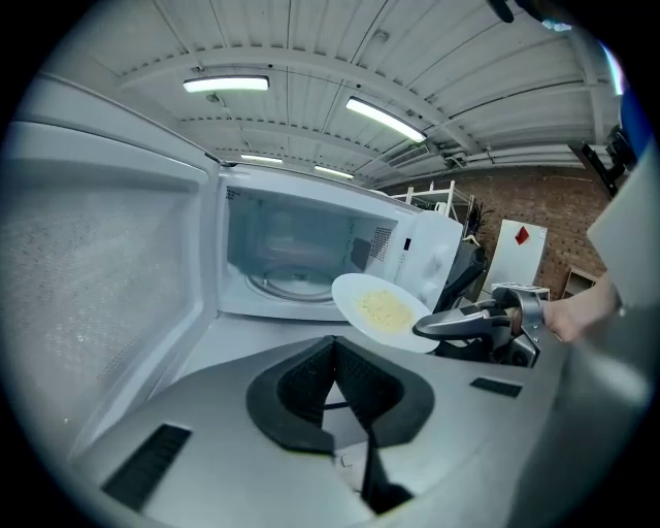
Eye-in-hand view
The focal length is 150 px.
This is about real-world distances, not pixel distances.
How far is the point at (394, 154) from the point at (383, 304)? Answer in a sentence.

The vector from the point at (394, 154) to the point at (383, 304) has a length of 3784 mm.

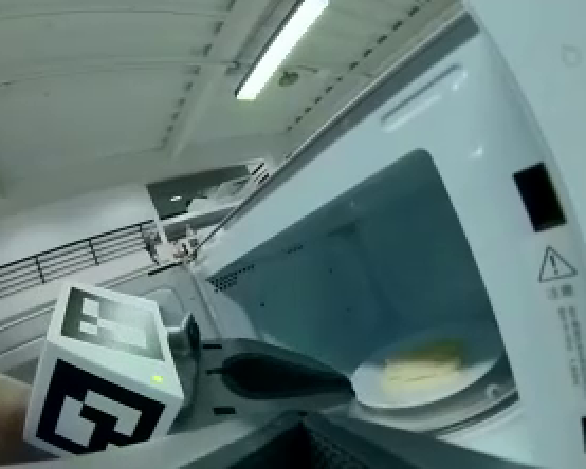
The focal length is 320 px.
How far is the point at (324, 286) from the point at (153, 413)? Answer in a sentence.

The vector from the point at (324, 286) to the point at (153, 413) has a length of 342 mm.

